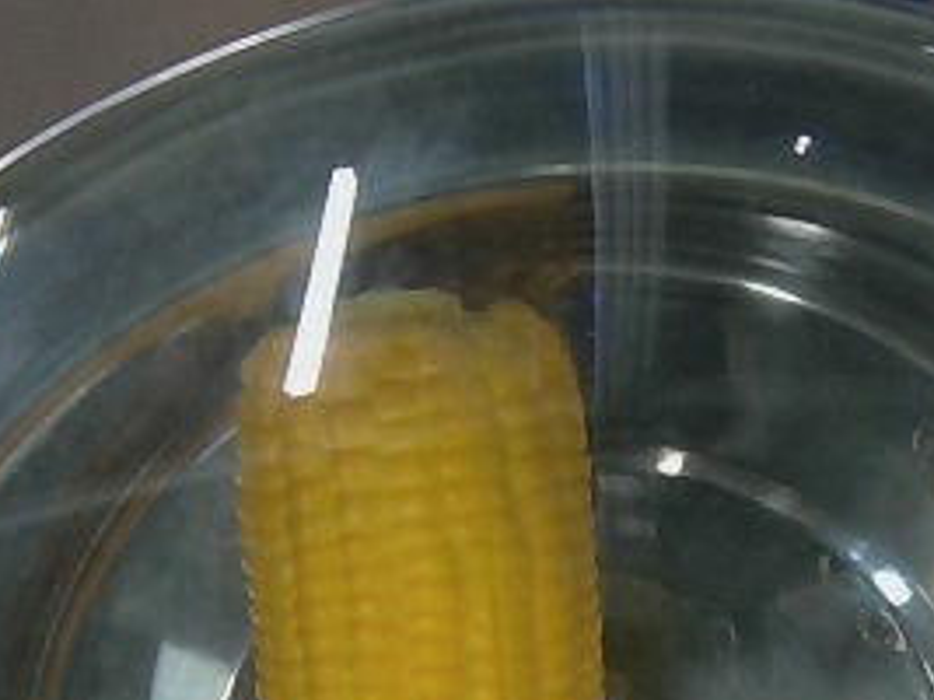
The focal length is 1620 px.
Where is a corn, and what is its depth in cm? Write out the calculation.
Position in the image: (418, 495)
Opposite edges: (256, 671), (600, 633)
Span in pixels = √((600 - 256)² + (671 - 633)²) = 346 px
Real span ≈ 4.9 cm
Distance from the camera = focal length · real span / span in pixels = 1620 · 4.9 / 346 = 22.9 cm
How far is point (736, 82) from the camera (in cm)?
17.7
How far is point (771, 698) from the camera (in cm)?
27.7
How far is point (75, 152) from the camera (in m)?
0.170
